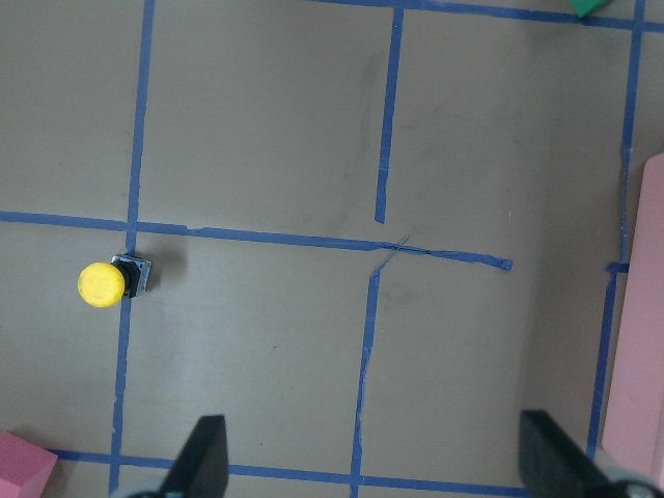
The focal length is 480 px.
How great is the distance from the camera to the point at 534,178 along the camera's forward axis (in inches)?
18.60

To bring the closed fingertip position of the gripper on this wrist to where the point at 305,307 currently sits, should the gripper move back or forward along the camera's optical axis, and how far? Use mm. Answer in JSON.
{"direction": "forward", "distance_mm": 318}

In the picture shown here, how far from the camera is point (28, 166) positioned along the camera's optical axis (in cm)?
47.0

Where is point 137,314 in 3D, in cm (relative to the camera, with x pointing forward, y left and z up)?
(47.9, 19.5, -6.4)

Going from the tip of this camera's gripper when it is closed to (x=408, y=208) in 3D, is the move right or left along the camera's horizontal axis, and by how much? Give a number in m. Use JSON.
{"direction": "right", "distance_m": 0.061}

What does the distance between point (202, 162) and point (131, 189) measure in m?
0.075

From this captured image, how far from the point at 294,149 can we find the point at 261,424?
276 mm

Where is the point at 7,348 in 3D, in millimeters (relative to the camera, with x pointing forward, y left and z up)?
(481, 327, -98)

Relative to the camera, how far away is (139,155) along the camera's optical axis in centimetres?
47.0

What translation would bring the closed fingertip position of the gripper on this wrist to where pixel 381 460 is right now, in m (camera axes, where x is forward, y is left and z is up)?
(0.327, -0.036, -0.154)

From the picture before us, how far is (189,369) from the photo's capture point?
1.581 feet

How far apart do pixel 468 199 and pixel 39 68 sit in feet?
1.431

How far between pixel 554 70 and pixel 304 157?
10.12 inches

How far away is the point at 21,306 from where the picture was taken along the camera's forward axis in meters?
0.479

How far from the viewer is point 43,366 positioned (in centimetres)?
48.2

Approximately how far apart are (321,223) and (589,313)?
0.928 ft

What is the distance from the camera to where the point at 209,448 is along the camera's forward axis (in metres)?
0.126

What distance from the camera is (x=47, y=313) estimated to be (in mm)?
479

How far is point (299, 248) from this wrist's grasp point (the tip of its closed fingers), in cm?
32.4

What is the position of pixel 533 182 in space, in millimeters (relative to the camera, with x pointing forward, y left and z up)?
(473, -197, 67)

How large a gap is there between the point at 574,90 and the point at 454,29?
13.1 centimetres

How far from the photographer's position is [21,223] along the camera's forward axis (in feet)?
1.554
